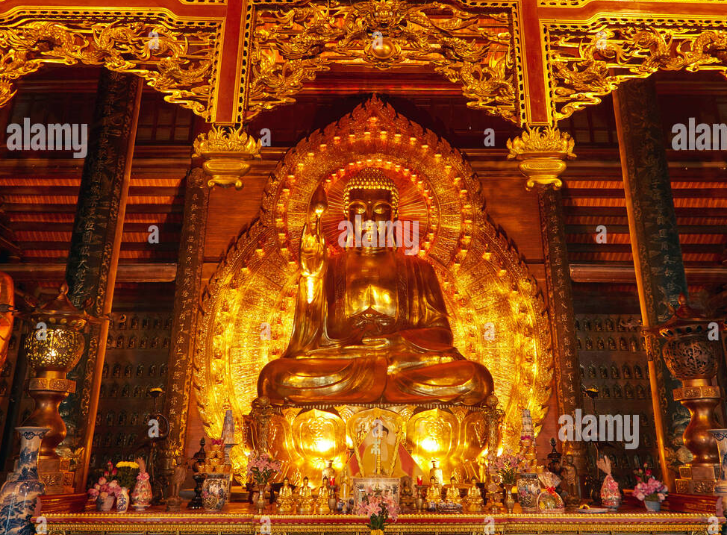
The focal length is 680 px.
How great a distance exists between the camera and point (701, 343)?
4.69 m

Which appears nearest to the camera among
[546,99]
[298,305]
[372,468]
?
[546,99]

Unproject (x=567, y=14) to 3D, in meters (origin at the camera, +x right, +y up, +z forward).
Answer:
(1.34, 1.67, 4.48)

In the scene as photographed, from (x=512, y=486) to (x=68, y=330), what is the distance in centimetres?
334

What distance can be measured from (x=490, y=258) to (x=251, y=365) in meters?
2.74

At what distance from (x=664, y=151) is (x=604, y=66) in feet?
8.52

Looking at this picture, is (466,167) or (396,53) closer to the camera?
(396,53)

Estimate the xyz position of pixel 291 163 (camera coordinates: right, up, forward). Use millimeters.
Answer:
(-780, 1125, 7449)

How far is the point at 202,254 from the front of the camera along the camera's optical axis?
7.89 metres

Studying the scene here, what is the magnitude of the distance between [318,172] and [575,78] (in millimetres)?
3648

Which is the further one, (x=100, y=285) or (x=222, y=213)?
(x=222, y=213)

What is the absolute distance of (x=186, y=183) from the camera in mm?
8146

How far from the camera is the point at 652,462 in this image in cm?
778

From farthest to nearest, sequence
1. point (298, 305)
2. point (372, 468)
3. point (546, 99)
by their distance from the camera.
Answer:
point (298, 305), point (372, 468), point (546, 99)

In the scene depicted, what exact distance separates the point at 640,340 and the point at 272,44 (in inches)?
231

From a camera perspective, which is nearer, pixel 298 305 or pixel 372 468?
pixel 372 468

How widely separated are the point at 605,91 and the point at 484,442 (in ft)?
10.9

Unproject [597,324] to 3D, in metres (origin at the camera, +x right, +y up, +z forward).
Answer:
(2.88, -0.70, 8.37)

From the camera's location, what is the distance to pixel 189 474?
699 centimetres

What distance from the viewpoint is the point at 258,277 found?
287 inches

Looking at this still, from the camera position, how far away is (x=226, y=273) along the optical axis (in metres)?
7.14

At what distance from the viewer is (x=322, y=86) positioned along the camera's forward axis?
8263mm

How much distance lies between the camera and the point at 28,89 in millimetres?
8436
